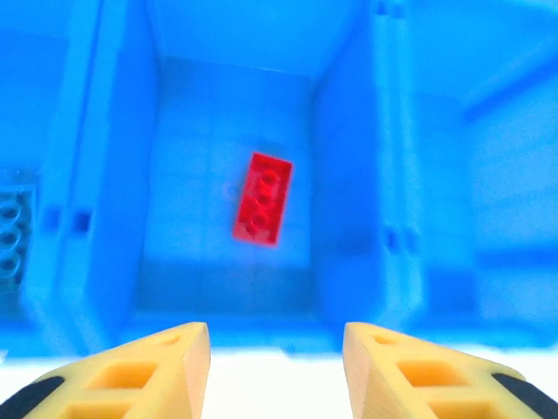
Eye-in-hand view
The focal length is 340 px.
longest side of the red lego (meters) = 0.065
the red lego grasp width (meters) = 0.033
